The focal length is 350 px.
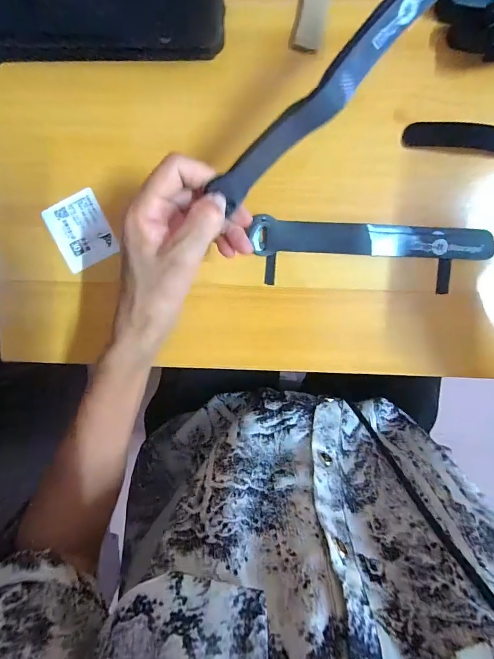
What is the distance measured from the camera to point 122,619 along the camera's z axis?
0.19 meters

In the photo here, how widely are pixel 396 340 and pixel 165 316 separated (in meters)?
0.20

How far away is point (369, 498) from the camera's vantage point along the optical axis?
0.934 feet

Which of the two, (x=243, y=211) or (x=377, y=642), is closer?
(x=377, y=642)

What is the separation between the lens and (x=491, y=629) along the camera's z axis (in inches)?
7.78

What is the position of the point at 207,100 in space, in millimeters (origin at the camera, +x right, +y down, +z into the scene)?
(-34, -194, 281)

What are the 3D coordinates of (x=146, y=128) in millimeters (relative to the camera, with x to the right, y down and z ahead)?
(-86, -173, 287)

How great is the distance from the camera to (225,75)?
10.85 inches

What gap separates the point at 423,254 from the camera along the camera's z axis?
0.978ft

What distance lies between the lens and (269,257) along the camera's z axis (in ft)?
0.98

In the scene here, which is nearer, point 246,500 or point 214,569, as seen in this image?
point 214,569

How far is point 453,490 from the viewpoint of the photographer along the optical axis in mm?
274

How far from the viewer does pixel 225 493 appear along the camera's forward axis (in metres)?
0.25

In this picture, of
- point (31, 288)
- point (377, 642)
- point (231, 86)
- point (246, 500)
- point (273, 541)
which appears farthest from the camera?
point (31, 288)

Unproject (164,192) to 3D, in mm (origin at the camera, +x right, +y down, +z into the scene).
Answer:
(-52, -86, 213)

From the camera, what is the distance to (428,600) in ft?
0.71

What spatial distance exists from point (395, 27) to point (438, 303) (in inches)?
8.12

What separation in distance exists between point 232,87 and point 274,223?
11.8cm

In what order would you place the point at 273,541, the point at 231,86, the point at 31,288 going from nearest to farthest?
the point at 273,541
the point at 231,86
the point at 31,288

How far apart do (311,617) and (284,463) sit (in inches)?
4.53

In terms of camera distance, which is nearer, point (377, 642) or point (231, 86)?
point (377, 642)

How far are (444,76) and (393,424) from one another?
0.31m

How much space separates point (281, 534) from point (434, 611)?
0.09m
